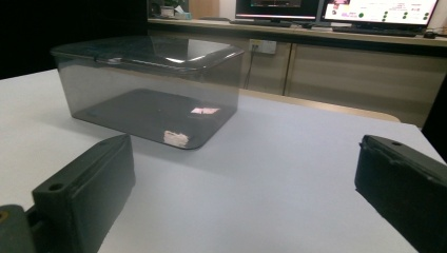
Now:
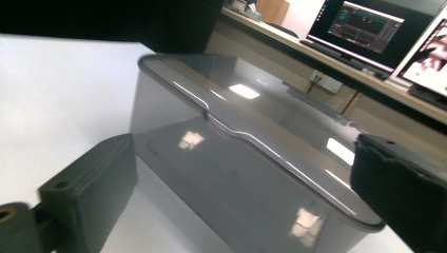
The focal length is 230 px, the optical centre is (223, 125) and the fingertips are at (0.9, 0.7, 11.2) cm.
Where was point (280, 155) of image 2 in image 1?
[143, 60]
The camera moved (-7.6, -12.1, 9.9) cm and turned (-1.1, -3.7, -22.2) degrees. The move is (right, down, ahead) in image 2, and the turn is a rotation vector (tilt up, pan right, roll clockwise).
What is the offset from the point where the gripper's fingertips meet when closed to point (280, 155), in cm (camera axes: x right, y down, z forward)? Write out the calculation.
Match in image 1: (143, 60)
Lens distortion: small
With the camera's turn undone = (143, 60) rotated by (1.1, 3.7, 22.2) degrees = (189, 34)
Parallax in y = 34 - 155 = -121 px
Pixels from centre = 34 - 125 = -91 px
Depth = (focal length * move down - pixels from centre * move ahead) / parallax = (230 * (-12.1) - (-91) * 9.9) / (-121) = (-2783 - (-900.9)) / (-121) = -1882.1 / (-121) = 15.6 cm
Right of the camera = (x - centre x) * depth / focal length = (280 - 223) * 15.6 / 230 = 3.9 cm
Down from the camera = (y - centre y) * depth / focal length = (155 - 125) * 15.6 / 230 = 2.0 cm
From the fingertips = (right, down, depth) - fingertips = (3.9, 2.0, 15.6) - (0.9, 0.7, 11.2) = (3.0, 1.3, 4.4) cm
Would the fingertips close on that exact spot? no
